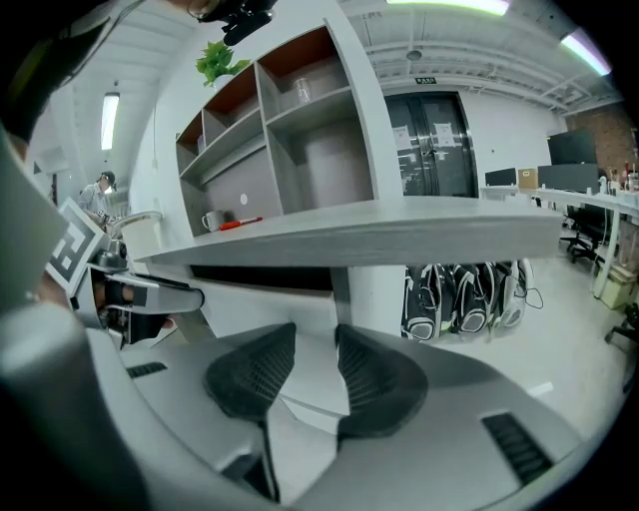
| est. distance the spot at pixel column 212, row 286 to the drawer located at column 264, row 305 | 0.07 meters |
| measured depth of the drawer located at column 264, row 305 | 0.11 meters |
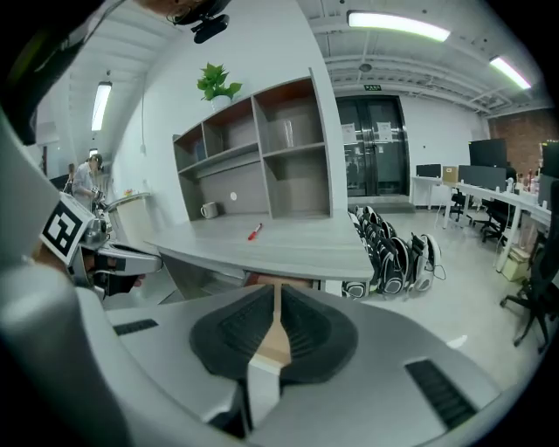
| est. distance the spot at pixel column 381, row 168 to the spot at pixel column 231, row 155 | 3.30 meters |
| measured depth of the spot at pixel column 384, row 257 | 0.73 meters |
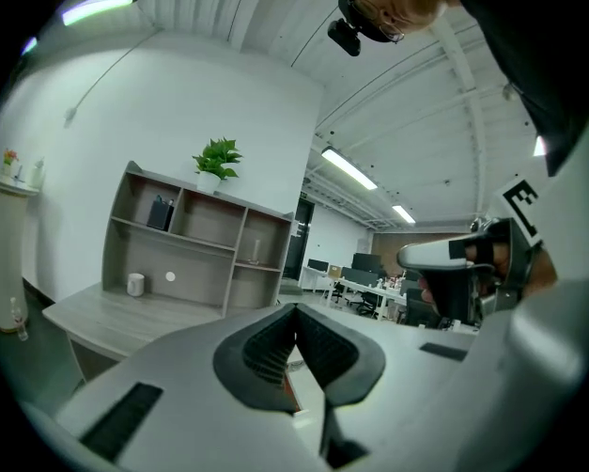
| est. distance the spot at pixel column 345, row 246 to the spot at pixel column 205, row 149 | 4.83 meters |
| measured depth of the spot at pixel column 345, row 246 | 4.77 meters |
